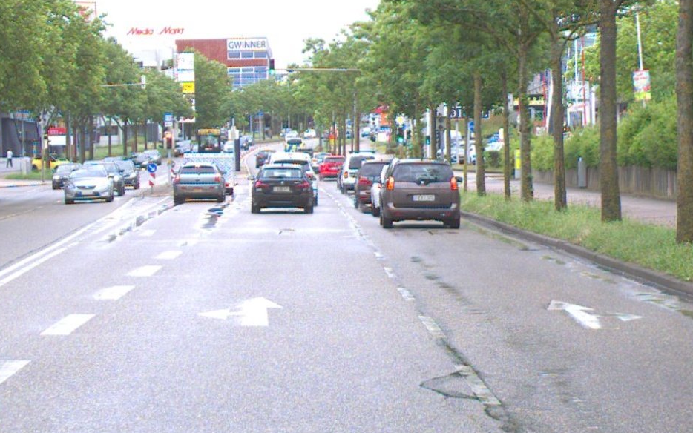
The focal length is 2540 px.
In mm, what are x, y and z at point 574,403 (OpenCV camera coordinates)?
(1441, 1175, 16074)

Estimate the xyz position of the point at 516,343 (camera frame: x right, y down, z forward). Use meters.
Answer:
(1.42, 1.06, 21.32)

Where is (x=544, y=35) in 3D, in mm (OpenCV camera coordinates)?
(4785, -4317, 61263)

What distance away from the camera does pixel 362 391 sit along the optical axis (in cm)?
1662

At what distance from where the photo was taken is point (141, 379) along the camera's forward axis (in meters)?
17.4

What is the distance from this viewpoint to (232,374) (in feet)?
58.5

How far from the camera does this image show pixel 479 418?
1494 centimetres

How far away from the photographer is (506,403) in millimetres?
16005

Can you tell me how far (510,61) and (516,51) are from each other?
3101 mm

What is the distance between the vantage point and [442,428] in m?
14.3

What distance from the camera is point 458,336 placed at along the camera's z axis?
71.1 feet

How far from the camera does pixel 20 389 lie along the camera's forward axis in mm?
16757

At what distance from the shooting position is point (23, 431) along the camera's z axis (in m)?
14.0
